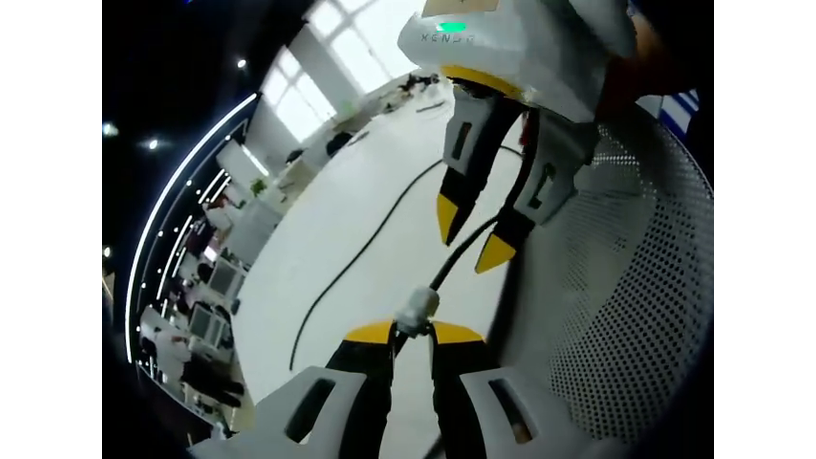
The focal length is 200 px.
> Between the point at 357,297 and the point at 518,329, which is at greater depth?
The point at 357,297
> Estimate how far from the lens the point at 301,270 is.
About 531 mm
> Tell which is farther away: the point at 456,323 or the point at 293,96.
The point at 293,96
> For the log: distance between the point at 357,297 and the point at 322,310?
About 104 mm
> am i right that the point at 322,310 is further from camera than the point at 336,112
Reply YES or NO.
NO
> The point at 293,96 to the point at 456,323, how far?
About 3836 mm
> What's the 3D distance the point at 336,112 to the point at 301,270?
About 2901 mm
